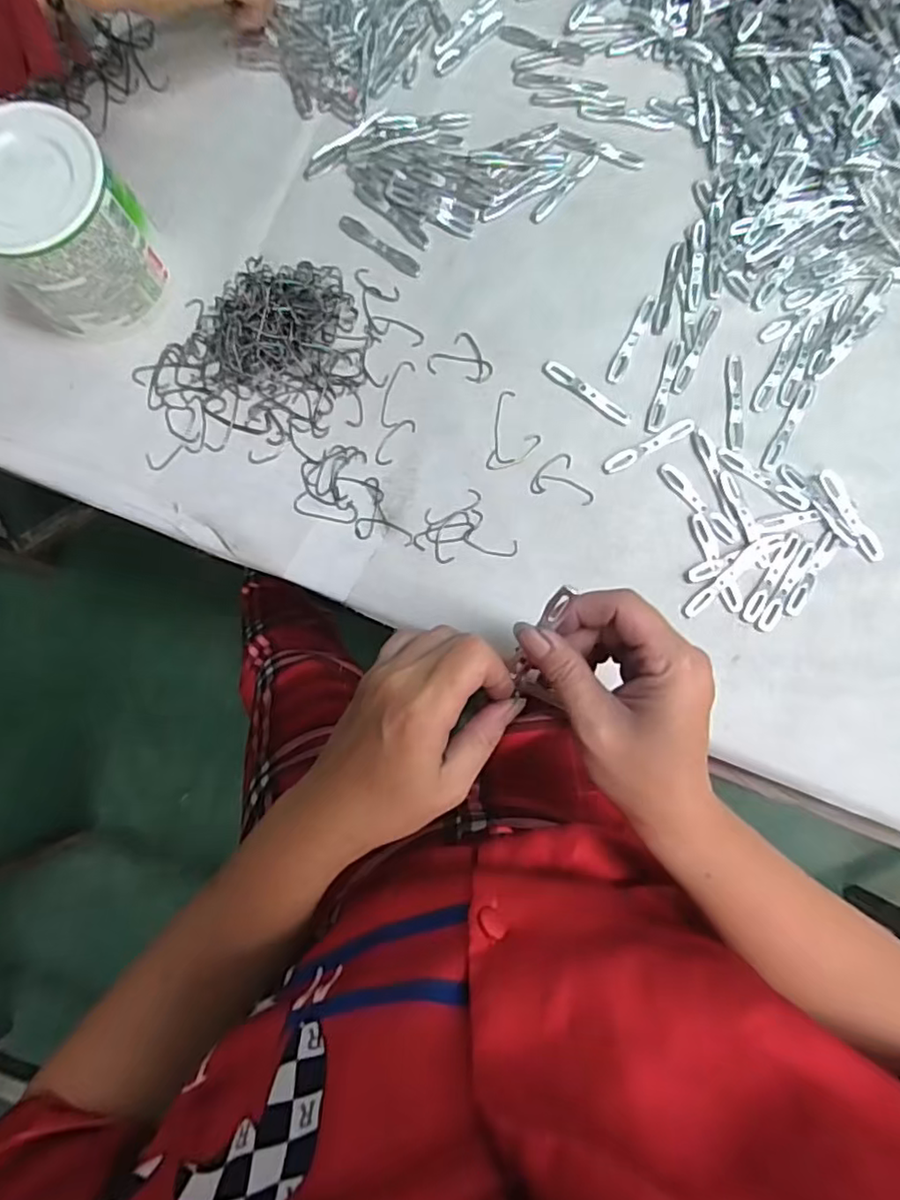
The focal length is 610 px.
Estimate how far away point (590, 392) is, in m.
0.415
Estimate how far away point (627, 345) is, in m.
0.420
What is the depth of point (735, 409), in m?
0.413
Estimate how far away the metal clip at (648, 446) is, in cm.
40.9
